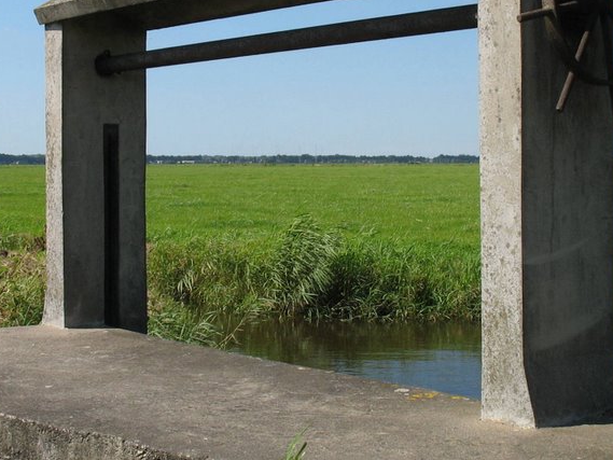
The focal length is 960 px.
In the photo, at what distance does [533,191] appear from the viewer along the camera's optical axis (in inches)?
133

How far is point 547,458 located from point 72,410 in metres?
1.74

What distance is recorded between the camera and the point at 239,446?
3.14 m

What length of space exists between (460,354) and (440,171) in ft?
211

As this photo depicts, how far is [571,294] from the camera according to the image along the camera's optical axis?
3.59 metres

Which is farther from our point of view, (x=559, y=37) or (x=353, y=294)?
(x=353, y=294)

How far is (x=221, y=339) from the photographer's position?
910 centimetres

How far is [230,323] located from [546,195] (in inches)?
274

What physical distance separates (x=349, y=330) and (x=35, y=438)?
6.64 meters

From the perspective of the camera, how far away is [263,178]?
59175 mm

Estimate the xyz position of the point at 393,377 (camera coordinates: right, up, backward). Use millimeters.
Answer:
(692, -1170, -7747)

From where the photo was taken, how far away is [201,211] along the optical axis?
27.3 meters

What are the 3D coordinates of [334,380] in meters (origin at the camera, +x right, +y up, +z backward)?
(0.12, -0.64, -4.15)

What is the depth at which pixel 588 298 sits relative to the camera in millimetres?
3684

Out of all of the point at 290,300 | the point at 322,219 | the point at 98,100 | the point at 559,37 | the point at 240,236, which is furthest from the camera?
the point at 322,219

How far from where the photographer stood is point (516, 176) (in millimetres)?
3322

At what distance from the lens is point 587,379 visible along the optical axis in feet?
11.9

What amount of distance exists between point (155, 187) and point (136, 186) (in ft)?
129

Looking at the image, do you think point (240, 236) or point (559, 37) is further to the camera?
point (240, 236)

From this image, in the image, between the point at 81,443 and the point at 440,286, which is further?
the point at 440,286

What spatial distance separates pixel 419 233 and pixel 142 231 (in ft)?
44.9

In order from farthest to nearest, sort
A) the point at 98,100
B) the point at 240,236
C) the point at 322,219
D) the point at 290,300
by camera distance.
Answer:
1. the point at 322,219
2. the point at 240,236
3. the point at 290,300
4. the point at 98,100

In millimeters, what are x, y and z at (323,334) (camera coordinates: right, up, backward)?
(172, -1053, -9803)
